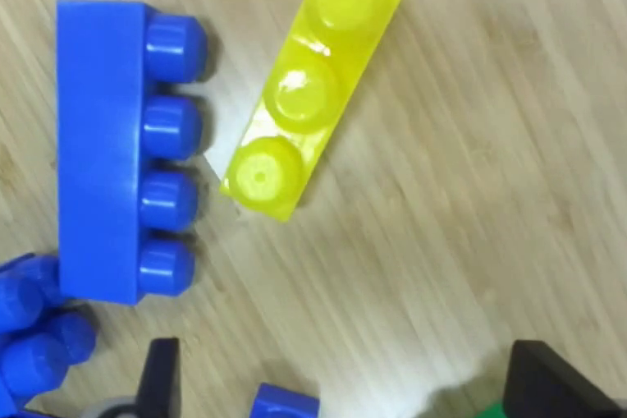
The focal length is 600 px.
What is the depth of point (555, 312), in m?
0.27
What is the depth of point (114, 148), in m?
0.26
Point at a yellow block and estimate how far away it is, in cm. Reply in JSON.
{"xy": [313, 106], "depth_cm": 21.3}
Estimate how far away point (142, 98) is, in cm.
24.8
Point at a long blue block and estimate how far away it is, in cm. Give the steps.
Location: (101, 155)
Edges: (57, 152), (196, 152)
Span in the image = 196 − 57 = 139 px
True span ≈ 6.1 cm
Distance = focal length × true span / span in the image = 600 × 6.1 / 139 = 26.3 cm
